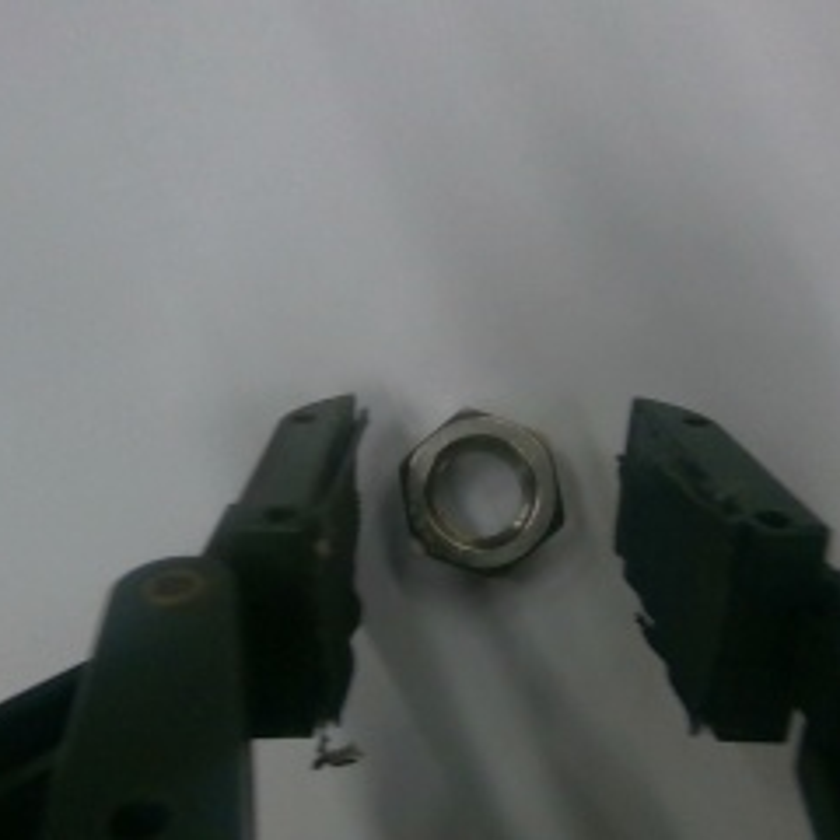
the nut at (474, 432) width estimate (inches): 0.9
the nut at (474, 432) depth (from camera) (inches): 4.2
